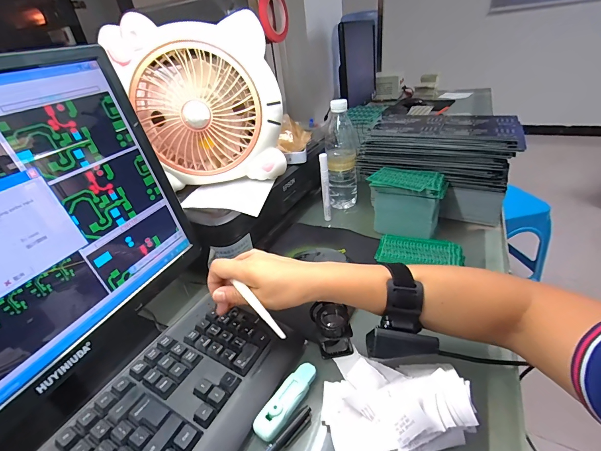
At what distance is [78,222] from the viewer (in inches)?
13.28

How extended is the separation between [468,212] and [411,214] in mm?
125

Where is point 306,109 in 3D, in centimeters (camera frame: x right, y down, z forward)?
(4.0, -75.9, 201.2)

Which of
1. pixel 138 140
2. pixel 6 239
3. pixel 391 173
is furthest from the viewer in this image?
pixel 391 173

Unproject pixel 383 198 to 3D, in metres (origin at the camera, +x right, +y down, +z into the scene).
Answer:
(0.152, -0.050, 0.561)

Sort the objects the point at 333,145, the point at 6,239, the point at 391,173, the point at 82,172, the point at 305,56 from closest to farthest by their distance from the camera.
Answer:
1. the point at 6,239
2. the point at 82,172
3. the point at 391,173
4. the point at 333,145
5. the point at 305,56

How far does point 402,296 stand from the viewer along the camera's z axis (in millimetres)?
313

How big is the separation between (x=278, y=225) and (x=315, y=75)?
1.568m

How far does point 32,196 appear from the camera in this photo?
30.2 centimetres

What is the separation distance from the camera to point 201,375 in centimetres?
34.4

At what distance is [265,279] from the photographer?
33.3 cm

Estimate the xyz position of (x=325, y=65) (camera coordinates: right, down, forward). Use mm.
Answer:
(159, -995, 1909)

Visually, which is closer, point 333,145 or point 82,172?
point 82,172

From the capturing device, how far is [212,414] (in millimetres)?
312

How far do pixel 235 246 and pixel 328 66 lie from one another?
1.783 metres

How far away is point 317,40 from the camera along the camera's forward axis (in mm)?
1742

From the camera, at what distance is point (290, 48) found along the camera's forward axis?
171.7 centimetres

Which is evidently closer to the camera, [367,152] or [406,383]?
[406,383]

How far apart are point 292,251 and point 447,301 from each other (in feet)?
1.059

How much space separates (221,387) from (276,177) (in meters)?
0.351

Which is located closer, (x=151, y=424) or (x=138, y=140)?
(x=151, y=424)

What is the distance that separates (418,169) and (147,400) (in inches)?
21.72

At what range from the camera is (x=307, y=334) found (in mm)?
410
